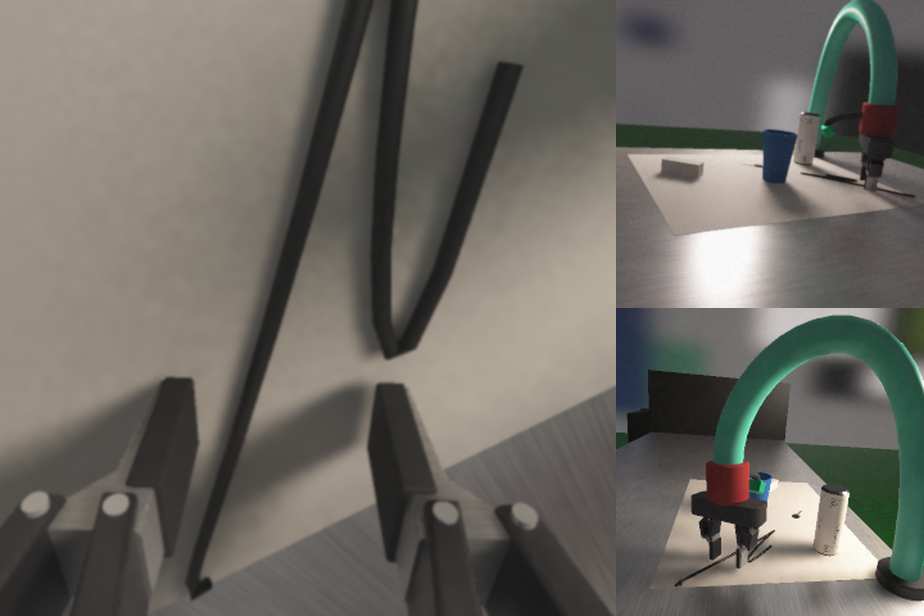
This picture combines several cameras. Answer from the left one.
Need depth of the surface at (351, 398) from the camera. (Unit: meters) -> approximately 0.138 m
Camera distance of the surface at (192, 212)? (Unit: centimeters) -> approximately 10.2 cm
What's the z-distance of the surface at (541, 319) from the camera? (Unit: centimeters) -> approximately 13.0 cm
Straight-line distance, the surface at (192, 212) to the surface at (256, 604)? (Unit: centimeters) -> approximately 16.8 cm
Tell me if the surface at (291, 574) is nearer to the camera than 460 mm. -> yes
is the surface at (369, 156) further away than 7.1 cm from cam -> yes
